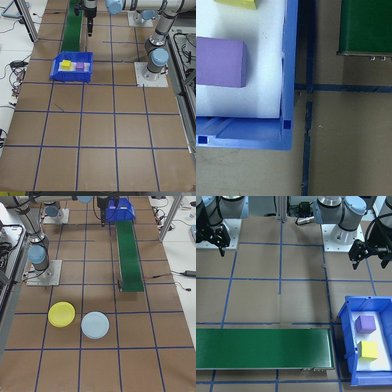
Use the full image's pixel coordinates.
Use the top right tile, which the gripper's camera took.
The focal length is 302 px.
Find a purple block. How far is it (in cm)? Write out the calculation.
Position in the image: (220, 62)
Opposite edges: (219, 86), (222, 39)
Span in the image = √((222 - 219)² + (86 - 39)²) = 47 px
True span ≈ 5.9 cm
Distance from the camera = focal length · true span / span in the image = 302 · 5.9 / 47 = 37.9 cm
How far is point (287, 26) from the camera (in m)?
0.33
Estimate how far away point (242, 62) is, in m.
0.38
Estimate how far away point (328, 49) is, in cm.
45.6
